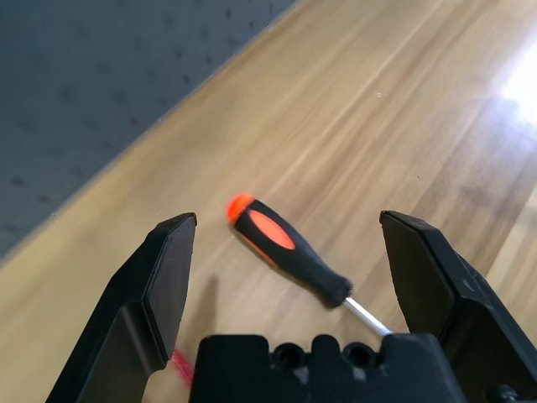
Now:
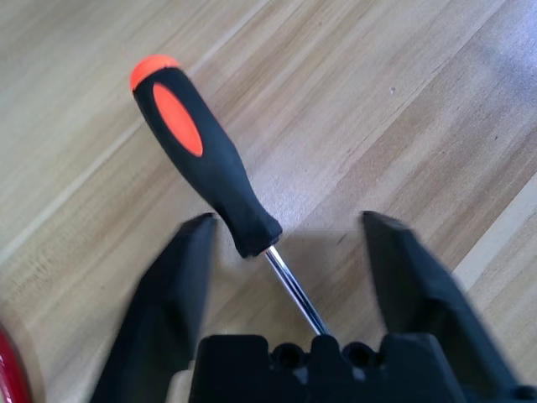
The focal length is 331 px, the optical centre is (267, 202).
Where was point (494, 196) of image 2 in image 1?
[494, 237]
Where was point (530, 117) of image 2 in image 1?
[503, 189]
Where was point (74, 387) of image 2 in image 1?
hidden
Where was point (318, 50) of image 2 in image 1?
[367, 155]
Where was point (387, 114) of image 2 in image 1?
[417, 191]
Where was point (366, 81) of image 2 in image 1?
[400, 172]
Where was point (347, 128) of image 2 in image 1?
[395, 201]
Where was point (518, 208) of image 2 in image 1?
[510, 244]
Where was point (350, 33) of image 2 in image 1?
[385, 144]
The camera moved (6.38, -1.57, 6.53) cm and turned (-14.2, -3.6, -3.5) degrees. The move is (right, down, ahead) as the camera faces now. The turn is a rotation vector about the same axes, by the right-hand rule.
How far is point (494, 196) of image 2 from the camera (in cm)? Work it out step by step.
Match in image 1: (494, 237)
Lens distortion: small
With the camera's turn undone = (494, 237) rotated by (14.2, 3.6, 3.5) degrees = (526, 169)
Parallax in x = 526 - 494 = 32 px
Pixels from centre = 526 - 267 = 259 px
Depth = (focal length * move right - pixels from centre * move ahead) / parallax = (331 * 6.38 - 259 * 6.53) / 32 = (2111.78 - 1691.27) / 32 = 420.51 / 32 = 13.1 cm
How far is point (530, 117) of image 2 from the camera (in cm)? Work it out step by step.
Match in image 1: (503, 189)
Lens distortion: small
With the camera's turn undone = (503, 189) rotated by (14.2, 3.6, 3.5) degrees = (549, 118)
Parallax in x = 549 - 530 = 19 px
Pixels from centre = 549 - 267 = 282 px
Depth = (focal length * move right - pixels from centre * move ahead) / parallax = (331 * 6.38 - 282 * 6.53) / 19 = (2111.78 - 1841.46) / 19 = 270.32 / 19 = 14.2 cm
